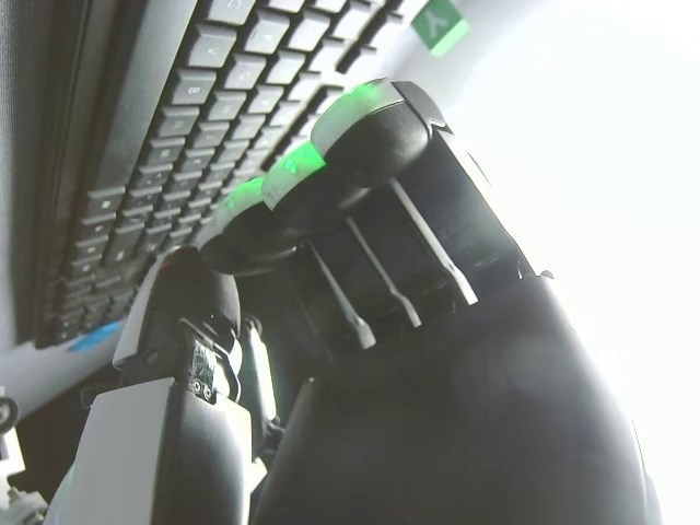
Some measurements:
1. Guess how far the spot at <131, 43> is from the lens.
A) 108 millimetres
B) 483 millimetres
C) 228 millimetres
A)
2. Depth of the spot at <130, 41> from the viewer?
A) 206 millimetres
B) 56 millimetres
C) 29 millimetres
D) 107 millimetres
D)
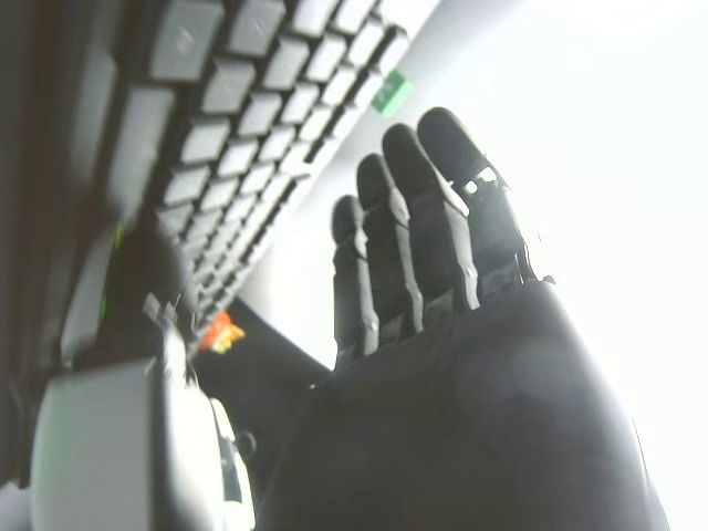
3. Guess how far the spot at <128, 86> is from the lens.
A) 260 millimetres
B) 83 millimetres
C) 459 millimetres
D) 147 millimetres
B)
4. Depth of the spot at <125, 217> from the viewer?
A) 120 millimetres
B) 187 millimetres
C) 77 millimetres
A)
